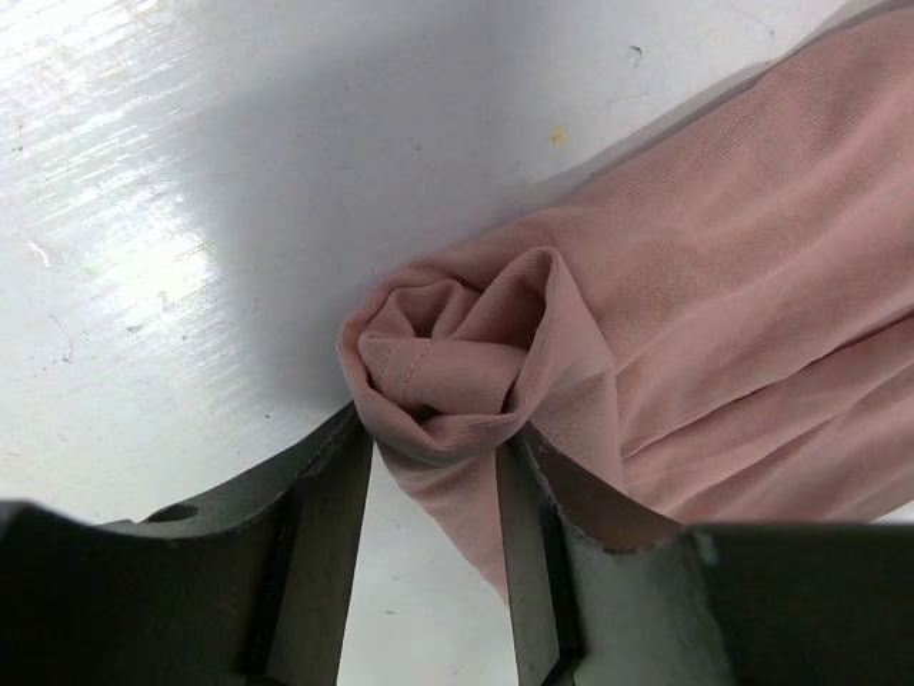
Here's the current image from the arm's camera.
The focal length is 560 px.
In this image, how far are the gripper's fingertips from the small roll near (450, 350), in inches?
1.1
